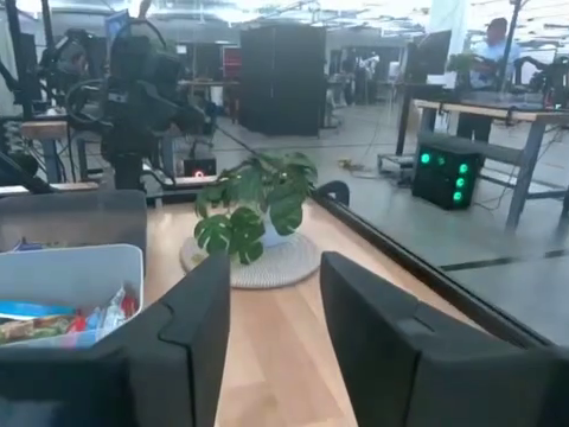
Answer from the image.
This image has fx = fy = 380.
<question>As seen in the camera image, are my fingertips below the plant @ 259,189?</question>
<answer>yes</answer>
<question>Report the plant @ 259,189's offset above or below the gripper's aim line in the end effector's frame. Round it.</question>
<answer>down by 9cm</answer>
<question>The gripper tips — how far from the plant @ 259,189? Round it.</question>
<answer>40cm</answer>
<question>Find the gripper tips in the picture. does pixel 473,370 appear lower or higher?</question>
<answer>lower</answer>
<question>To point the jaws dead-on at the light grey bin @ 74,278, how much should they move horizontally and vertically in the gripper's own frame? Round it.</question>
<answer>left by 18cm, down by 14cm</answer>
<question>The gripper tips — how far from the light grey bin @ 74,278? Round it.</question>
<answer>33cm</answer>
